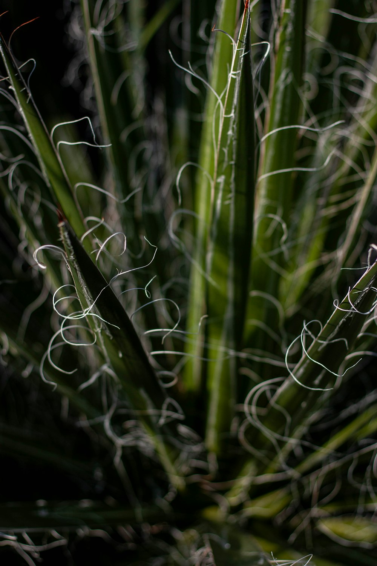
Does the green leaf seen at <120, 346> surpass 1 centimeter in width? yes
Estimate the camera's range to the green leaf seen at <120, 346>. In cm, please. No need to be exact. approx. 39 centimeters
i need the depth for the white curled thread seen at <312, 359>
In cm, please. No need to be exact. approx. 39 centimeters
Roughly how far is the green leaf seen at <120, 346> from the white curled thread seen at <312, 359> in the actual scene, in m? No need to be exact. approx. 0.12 meters
